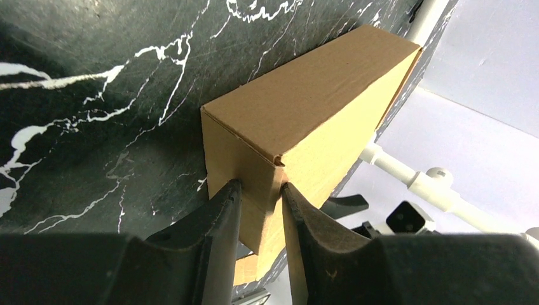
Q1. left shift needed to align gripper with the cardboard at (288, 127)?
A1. no

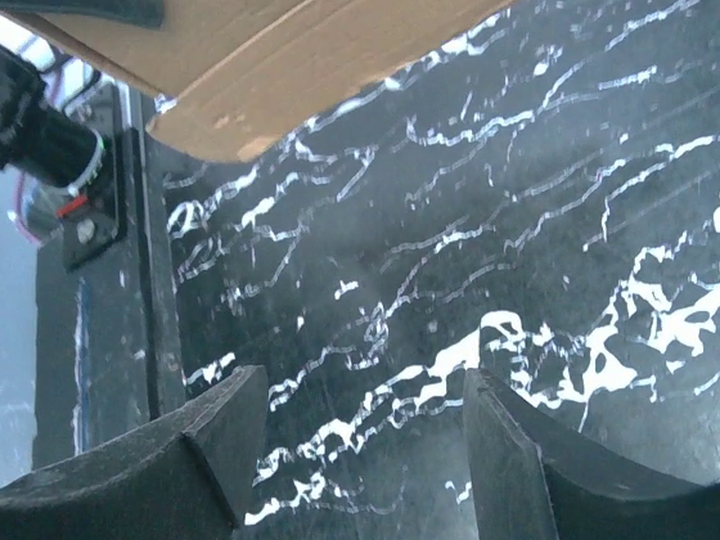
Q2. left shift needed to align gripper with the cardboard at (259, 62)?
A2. yes

